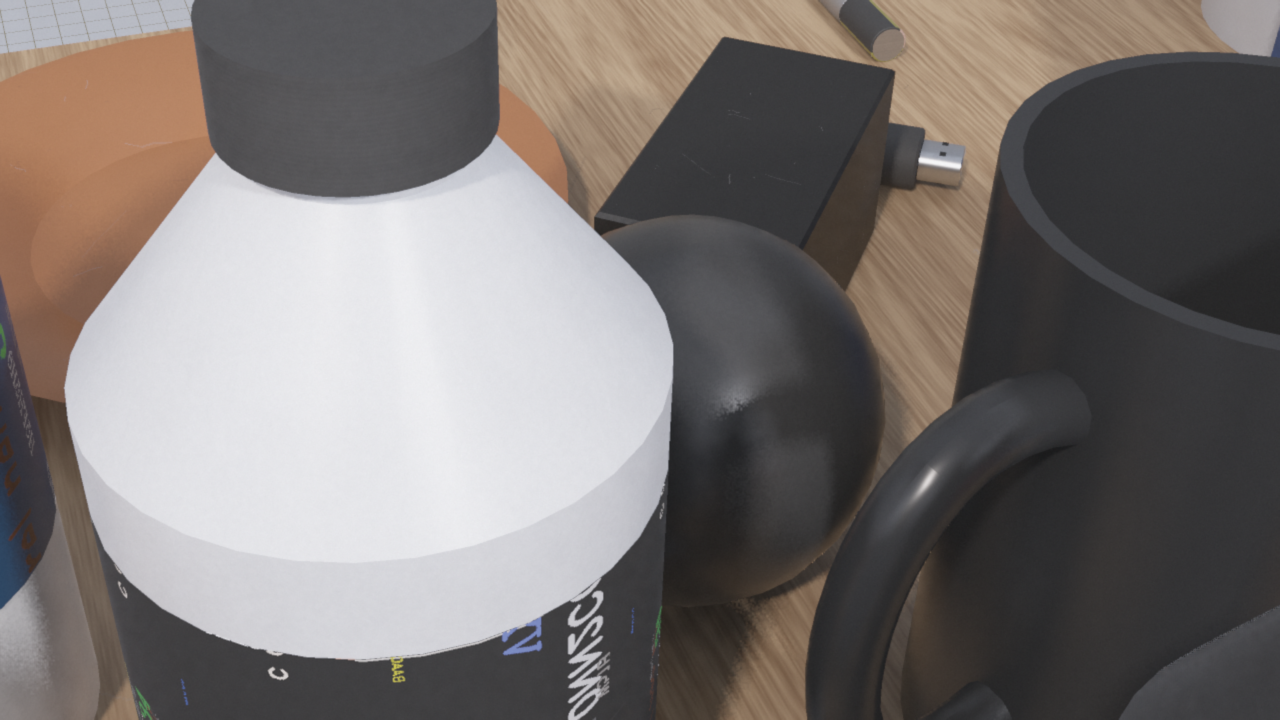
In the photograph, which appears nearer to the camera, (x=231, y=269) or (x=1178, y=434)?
(x=231, y=269)

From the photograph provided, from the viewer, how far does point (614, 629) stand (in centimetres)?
19.5

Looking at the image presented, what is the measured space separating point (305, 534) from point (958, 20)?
0.356 m

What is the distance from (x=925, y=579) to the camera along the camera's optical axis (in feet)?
0.866

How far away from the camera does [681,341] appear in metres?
0.258

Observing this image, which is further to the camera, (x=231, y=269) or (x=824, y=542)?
(x=824, y=542)

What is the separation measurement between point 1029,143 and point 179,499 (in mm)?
125

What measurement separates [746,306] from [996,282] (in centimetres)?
5.1

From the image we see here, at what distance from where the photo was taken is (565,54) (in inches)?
18.05

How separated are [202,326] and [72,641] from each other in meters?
0.113

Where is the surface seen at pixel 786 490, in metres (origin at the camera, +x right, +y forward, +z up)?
(0.023, 0.262, -0.020)

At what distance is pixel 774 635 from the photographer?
0.295m

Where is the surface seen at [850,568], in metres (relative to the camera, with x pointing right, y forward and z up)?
(0.025, 0.203, -0.025)

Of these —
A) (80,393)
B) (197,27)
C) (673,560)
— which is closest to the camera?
(197,27)

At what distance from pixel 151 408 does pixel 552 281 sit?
43mm

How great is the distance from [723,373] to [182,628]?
0.334 feet

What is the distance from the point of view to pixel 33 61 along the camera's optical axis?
1.467 ft

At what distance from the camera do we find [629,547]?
19.0 cm

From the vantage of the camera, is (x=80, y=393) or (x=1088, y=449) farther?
(x=1088, y=449)

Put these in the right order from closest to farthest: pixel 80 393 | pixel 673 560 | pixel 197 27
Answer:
pixel 197 27, pixel 80 393, pixel 673 560

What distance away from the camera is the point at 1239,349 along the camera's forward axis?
192 millimetres

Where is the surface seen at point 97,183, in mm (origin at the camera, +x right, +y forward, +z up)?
(-127, 394, 41)

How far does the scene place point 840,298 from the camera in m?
0.277
